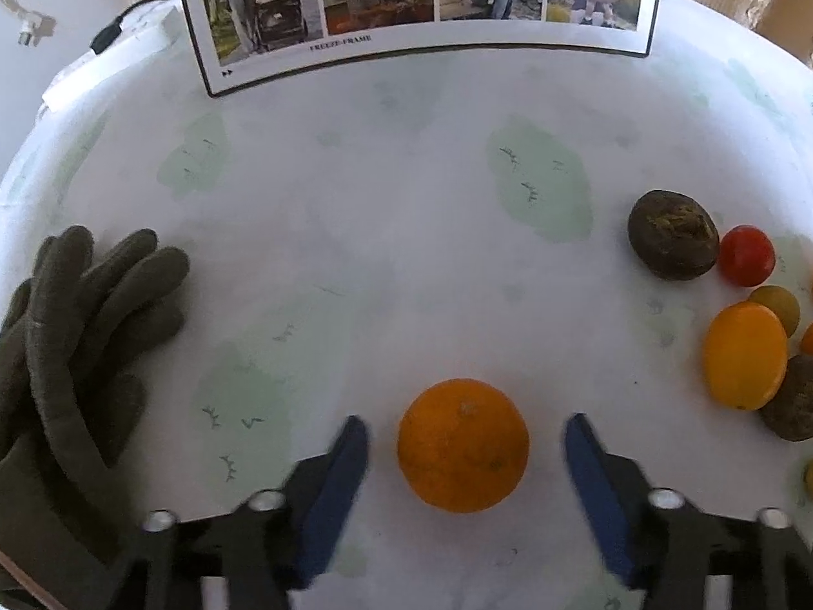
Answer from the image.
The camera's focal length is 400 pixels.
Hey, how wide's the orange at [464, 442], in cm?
around 3.7 cm
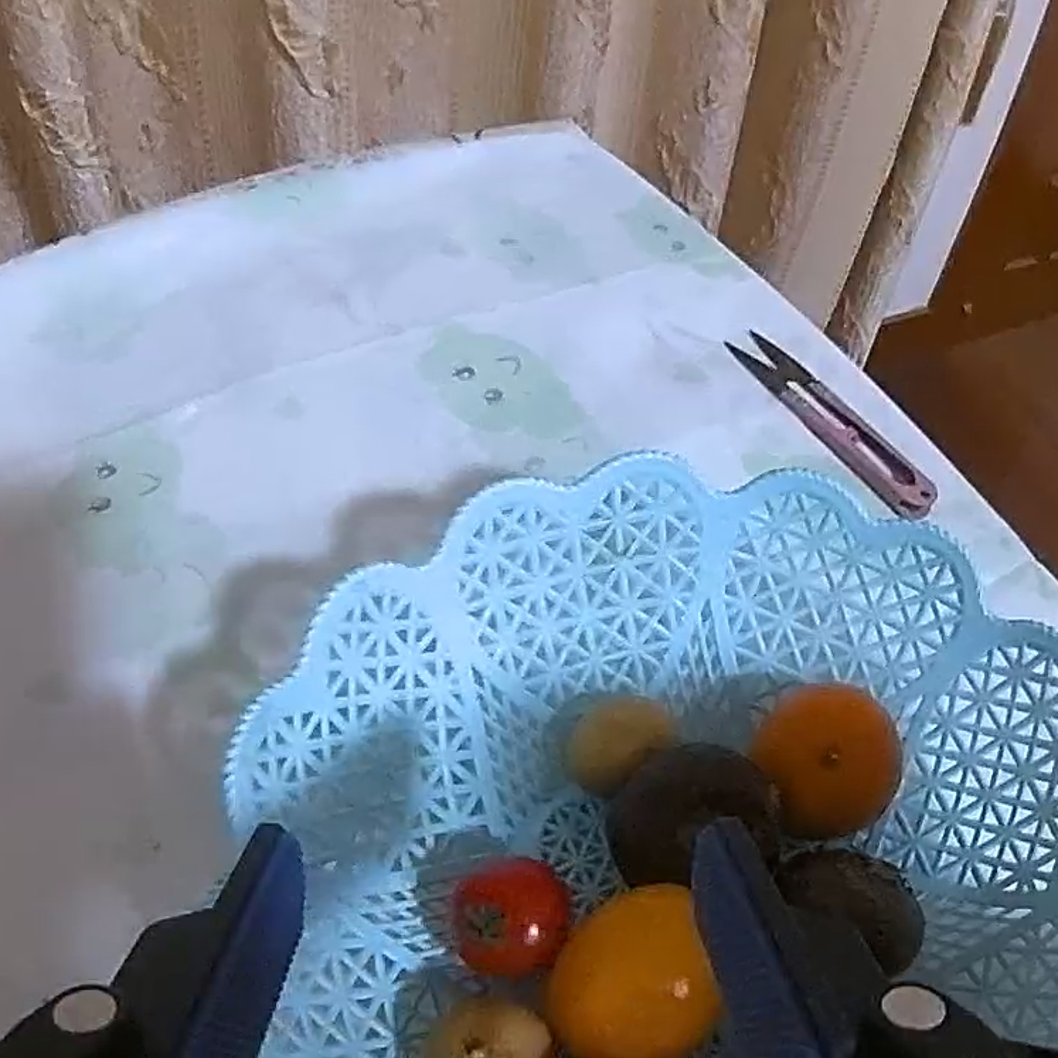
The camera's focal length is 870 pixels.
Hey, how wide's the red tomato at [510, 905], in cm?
around 2.6 cm
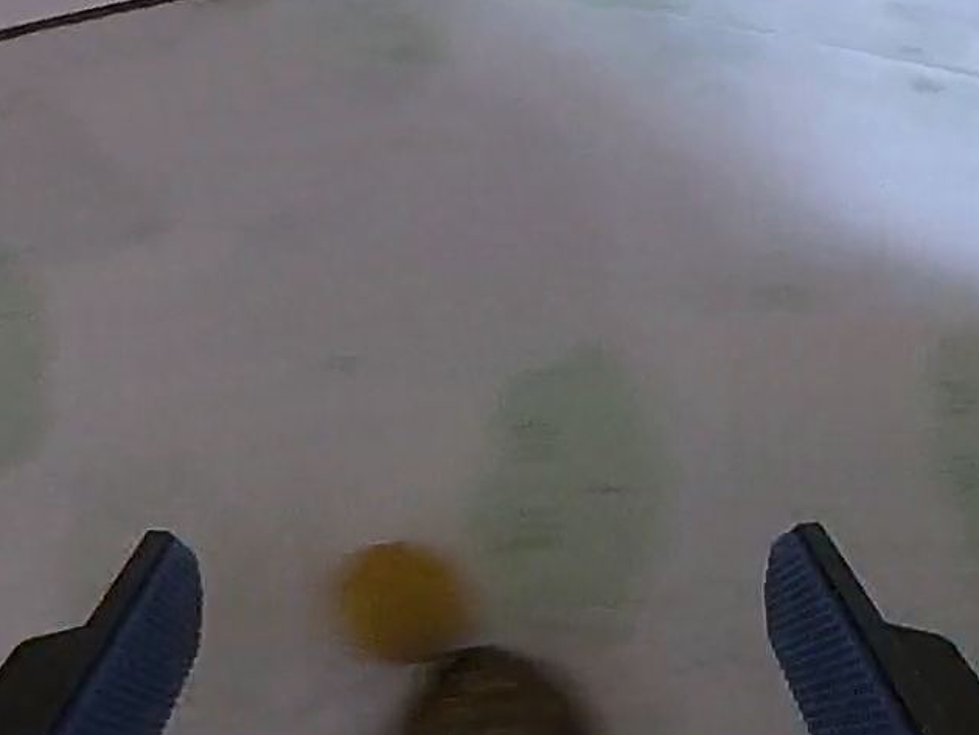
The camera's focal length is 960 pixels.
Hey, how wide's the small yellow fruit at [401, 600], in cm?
around 2.6 cm
